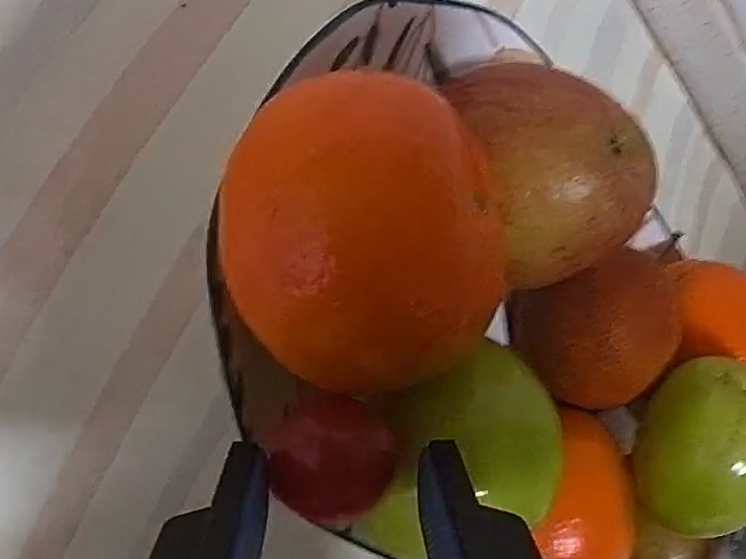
Q: In the camera's frame, what displacement brings the green apple @ x=713, y=455 to where the big orange @ x=359, y=218 is? Give left/right, up/down and forward/back. (Unit: m) Positive means right and up and forward.
A: (-0.102, 0.058, -0.051)
Q: Estimate the width of the big orange @ x=359, y=218: is it below 0.1 m? Answer yes or no.
A: yes
